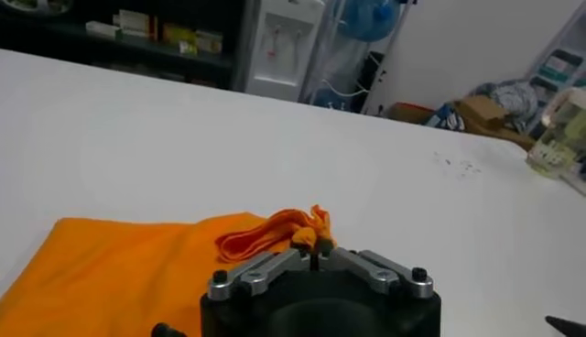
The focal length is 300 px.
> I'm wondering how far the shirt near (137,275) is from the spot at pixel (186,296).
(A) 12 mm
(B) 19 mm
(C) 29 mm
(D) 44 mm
D
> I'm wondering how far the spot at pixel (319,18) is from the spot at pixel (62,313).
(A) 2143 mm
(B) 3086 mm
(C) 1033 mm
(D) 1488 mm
D
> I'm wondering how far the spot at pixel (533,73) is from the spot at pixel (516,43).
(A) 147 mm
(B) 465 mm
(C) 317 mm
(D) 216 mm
C
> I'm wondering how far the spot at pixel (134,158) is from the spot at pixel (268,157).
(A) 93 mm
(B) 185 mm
B
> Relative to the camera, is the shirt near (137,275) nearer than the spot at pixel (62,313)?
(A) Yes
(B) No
B
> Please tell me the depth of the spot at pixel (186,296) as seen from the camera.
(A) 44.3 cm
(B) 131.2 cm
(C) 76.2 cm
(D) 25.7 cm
D
